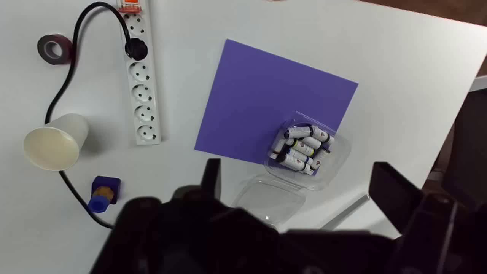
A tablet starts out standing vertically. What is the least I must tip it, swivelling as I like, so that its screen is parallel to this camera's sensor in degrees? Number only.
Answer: 63
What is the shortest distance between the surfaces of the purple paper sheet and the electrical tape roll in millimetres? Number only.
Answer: 264
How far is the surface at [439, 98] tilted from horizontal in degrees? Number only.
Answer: 0
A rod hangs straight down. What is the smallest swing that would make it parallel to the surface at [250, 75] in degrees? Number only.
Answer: 90
